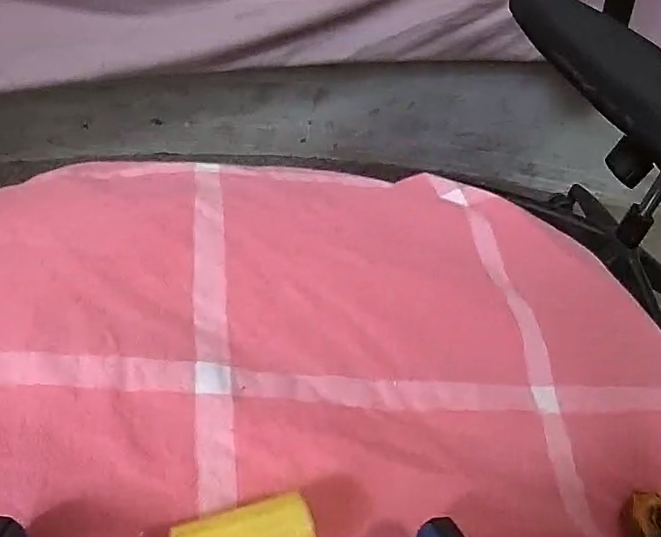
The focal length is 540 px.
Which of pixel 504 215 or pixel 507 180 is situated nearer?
pixel 504 215

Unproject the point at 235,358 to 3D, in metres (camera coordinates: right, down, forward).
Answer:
(-0.024, 0.023, 0.134)

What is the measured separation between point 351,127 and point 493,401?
97.9 centimetres

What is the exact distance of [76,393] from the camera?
0.376 feet

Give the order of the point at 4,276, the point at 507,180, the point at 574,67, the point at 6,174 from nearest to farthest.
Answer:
the point at 4,276 < the point at 574,67 < the point at 6,174 < the point at 507,180

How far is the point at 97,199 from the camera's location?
168mm

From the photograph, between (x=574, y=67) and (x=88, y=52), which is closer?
(x=574, y=67)

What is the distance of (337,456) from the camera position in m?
0.122

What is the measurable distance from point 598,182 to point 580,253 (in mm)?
1255

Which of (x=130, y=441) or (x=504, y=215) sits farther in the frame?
(x=504, y=215)

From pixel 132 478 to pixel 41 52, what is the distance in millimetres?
823

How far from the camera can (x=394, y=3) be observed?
2.664 ft

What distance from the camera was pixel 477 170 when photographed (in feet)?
3.955

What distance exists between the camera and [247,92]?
3.182 feet

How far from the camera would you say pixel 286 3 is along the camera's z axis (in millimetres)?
773

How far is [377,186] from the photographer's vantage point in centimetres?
21.3

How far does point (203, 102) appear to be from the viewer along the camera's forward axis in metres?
0.966

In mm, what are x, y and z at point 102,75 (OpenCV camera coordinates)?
(-344, -326, 774)

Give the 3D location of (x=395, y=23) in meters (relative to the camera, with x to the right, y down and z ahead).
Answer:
(0.126, -0.414, 0.839)

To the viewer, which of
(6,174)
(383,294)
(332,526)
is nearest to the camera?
(332,526)

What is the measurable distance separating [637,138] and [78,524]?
2.062 feet

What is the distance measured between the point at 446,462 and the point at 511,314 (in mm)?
67
